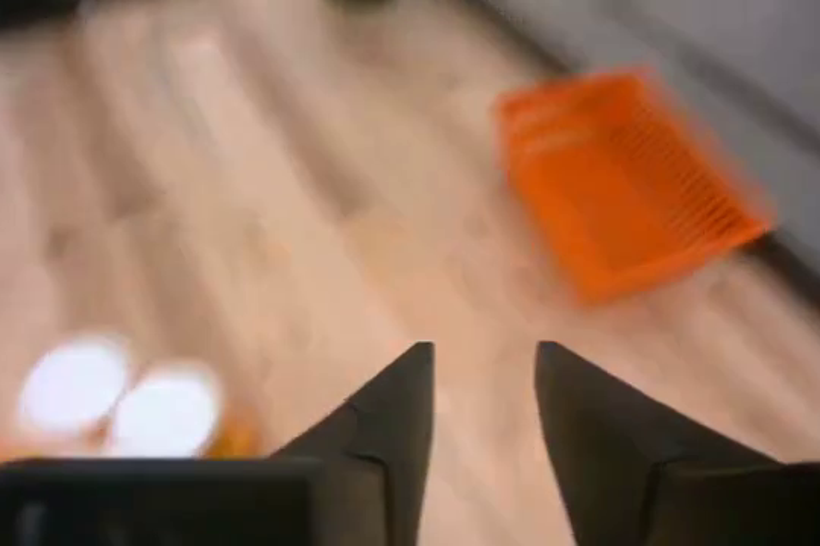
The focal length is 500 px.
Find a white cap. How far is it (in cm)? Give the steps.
Pixel: (169, 411)
Edges: (117, 408), (222, 411)
Apparent size = √((222 - 117)² + (411 - 408)²) = 105 px
True size ≈ 4.5 cm
Depth = focal length × true size / apparent size = 500 × 4.5 / 105 = 21.4 cm
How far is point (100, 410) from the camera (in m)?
0.208
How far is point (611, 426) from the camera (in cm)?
7.0
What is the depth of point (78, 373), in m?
0.216
